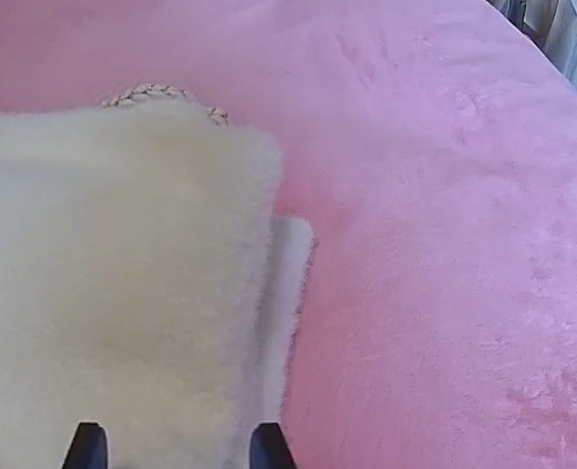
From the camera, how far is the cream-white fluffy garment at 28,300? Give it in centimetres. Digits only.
17.5
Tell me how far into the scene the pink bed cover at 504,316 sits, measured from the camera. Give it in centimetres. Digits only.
23.1
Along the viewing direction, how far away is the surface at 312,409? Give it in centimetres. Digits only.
20.2
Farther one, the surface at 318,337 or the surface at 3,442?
surface at 318,337
